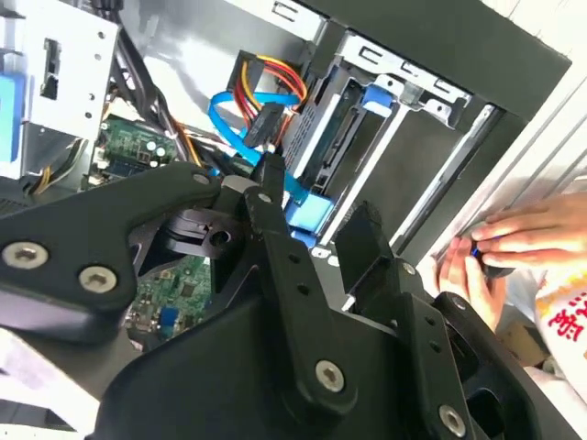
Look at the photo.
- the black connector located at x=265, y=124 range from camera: 175 millimeters
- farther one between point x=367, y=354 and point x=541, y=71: point x=541, y=71
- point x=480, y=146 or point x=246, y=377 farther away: point x=480, y=146
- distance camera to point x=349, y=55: 179 millimeters
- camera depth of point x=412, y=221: 243 millimeters
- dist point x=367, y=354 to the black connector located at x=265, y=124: 124 millimeters
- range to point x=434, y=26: 173 millimeters
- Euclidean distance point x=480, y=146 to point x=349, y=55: 95 millimeters
